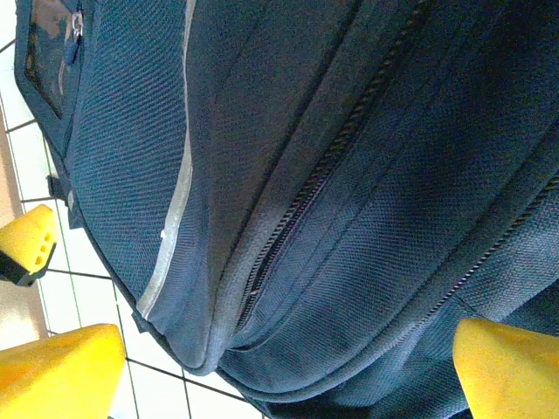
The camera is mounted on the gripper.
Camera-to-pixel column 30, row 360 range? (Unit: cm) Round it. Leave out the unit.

7

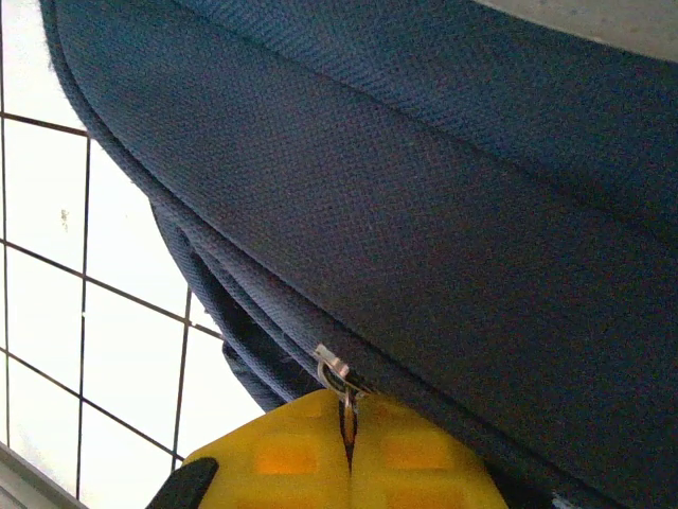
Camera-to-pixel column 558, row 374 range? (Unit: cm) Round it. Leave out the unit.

7

